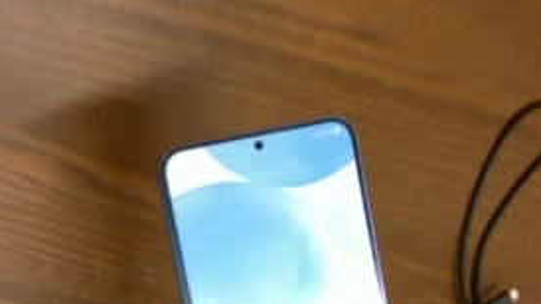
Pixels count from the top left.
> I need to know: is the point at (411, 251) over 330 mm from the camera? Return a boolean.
True
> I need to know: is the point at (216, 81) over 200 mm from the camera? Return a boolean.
True
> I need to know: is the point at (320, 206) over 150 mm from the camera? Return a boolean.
True
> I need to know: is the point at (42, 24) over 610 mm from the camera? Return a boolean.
False
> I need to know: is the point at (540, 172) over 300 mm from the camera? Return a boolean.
True
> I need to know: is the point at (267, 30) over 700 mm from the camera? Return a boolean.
False
